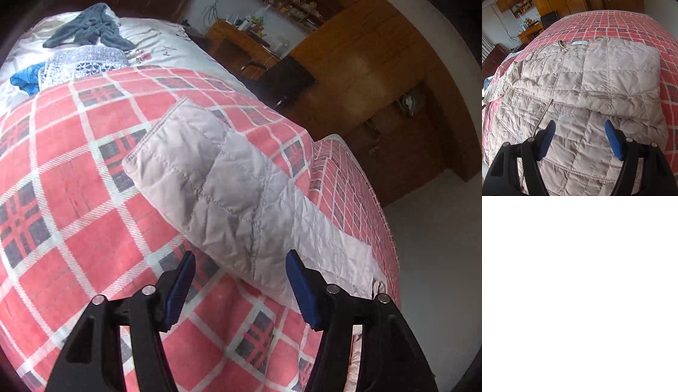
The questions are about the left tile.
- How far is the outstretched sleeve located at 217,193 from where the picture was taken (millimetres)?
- 146 millimetres.
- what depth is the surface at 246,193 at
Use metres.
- 0.168 metres.
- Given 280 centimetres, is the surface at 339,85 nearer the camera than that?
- Yep.
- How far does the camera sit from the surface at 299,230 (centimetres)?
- 20.6 centimetres.
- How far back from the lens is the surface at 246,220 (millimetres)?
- 158 millimetres.
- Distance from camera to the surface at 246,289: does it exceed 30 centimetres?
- Nope.
